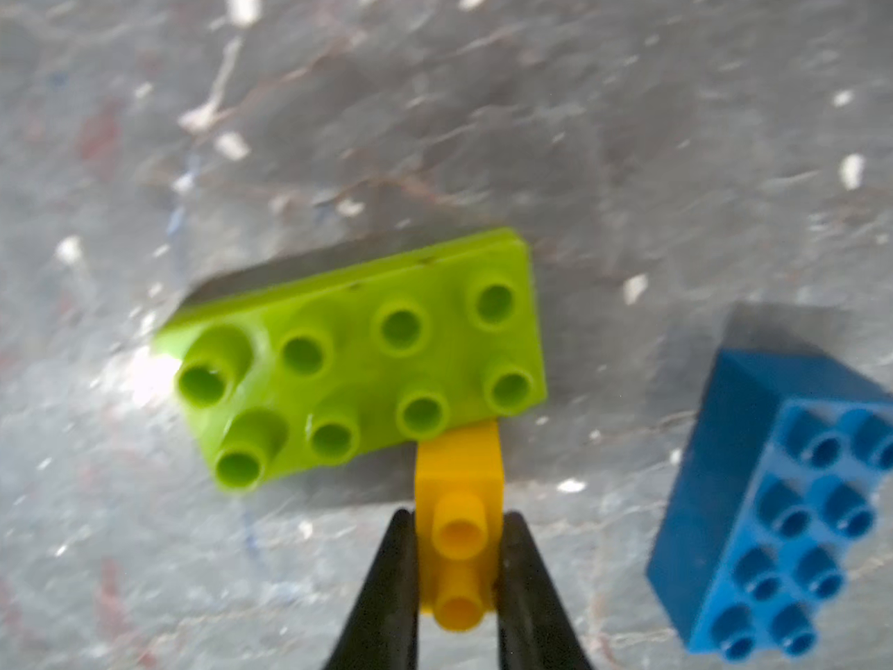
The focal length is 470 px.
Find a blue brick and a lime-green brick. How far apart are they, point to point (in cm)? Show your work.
Blue brick: pixel (797, 442), depth ≈ 9.0 cm
Lime-green brick: pixel (334, 364), depth ≈ 8.1 cm
Difference across the image ≈ 8.9 cm
Depth difference = 9.0 - 8.1 = 0.9 cm
Straight-line distance = √(difference across the image² + depth difference²) = √(8.9² + 0.9²) = 8.9 cm
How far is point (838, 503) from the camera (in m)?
0.097
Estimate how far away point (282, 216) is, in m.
0.083
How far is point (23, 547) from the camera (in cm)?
9.4
